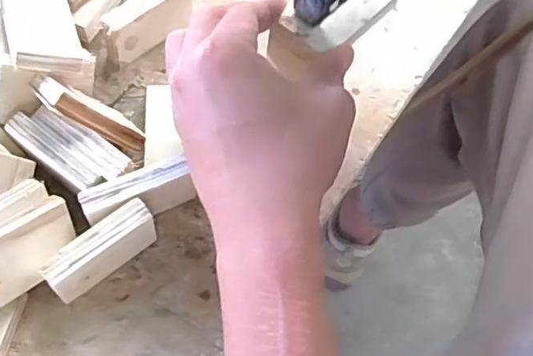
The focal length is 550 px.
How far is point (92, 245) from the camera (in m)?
0.332
